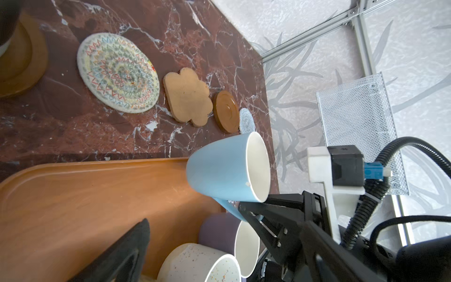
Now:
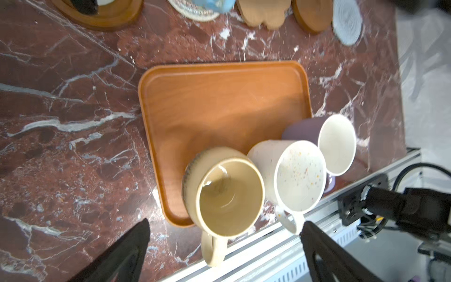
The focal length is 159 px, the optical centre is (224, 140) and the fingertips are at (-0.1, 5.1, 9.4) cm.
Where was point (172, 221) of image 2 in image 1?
out of view
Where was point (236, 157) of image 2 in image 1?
out of view
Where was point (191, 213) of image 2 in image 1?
out of view
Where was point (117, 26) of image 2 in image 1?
out of view
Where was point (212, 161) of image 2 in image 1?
out of view
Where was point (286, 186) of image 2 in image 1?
out of view
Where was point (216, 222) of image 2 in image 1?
out of view
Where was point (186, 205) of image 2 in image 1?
out of view
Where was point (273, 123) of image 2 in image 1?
[193, 216]
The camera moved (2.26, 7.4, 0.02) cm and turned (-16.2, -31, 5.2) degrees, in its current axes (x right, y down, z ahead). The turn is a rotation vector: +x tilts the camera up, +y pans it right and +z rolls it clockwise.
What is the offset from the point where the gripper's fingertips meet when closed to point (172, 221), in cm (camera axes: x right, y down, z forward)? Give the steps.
In image 1: out of view, so can't triangulate
Estimated depth ≈ 22.9 cm
Right of the camera ≈ -7.6 cm
Down from the camera ≈ 11.0 cm
From the fingertips = (right, down, depth) - fingertips = (-7.6, 11.0, 22.9) - (-0.1, 5.1, 9.4) = (-7.5, 5.9, 13.5) cm
If I closed now, would that point be between the fingertips? no
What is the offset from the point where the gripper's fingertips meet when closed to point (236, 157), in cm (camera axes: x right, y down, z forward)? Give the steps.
In image 1: out of view, so can't triangulate
Estimated depth ≈ 17.6 cm
Right of the camera = (x - centre x) × depth / focal length = (236 - 224) × 17.6 / 159 = 1.3 cm
Down from the camera = (y - centre y) × depth / focal length = (157 - 140) × 17.6 / 159 = 1.9 cm
From the fingertips = (right, down, depth) - fingertips = (1.3, 1.9, 17.6) - (-0.1, 5.1, 9.4) = (1.4, -3.2, 8.2) cm
If I closed now, would that point be between the fingertips? no
